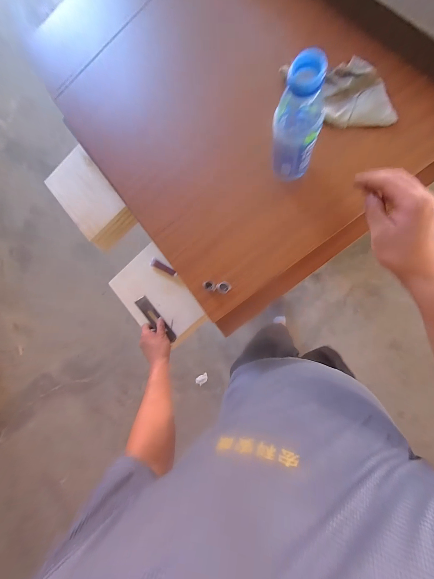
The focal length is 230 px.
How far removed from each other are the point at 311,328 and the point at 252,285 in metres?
1.03

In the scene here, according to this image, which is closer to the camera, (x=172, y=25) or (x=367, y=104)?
(x=367, y=104)

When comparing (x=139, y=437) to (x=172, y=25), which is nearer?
(x=139, y=437)

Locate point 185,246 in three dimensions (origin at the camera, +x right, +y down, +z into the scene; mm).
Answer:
(-65, -88, 482)

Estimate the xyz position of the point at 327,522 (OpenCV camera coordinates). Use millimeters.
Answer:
(87, 183, 184)

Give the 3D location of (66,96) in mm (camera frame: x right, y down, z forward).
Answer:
(-344, -441, 535)

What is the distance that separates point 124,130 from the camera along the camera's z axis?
53.0 cm

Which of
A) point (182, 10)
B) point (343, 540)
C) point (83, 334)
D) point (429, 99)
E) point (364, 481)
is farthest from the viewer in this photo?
point (83, 334)

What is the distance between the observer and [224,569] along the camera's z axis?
15.7cm

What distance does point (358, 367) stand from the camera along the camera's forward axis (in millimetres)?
1355

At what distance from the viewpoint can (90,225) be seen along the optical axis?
0.74 meters

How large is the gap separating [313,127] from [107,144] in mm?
456

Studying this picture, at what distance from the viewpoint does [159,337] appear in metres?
0.64

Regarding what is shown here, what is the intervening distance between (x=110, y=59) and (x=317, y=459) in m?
0.80

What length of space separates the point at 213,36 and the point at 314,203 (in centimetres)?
41.9

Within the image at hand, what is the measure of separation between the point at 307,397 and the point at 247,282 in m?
0.23

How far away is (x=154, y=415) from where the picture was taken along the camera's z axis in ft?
1.60

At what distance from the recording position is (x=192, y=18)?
1.605 feet

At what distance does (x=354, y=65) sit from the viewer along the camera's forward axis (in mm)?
425

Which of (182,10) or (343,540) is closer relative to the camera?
(343,540)

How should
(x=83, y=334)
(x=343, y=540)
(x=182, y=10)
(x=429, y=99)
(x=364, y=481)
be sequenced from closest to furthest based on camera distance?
(x=343, y=540) < (x=364, y=481) < (x=429, y=99) < (x=182, y=10) < (x=83, y=334)

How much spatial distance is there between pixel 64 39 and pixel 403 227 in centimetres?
81.9

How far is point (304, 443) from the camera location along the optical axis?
251 millimetres
